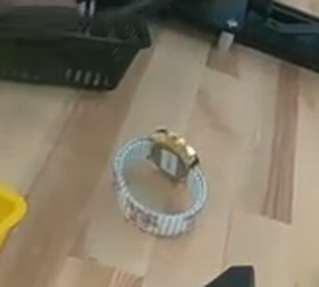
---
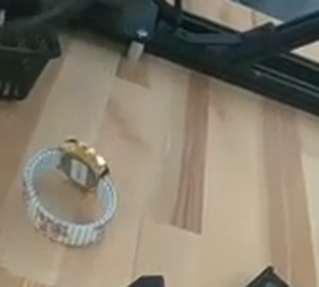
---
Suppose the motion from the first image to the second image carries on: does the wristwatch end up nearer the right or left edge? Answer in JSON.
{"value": "left"}
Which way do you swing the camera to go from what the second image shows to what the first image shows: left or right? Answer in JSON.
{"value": "left"}
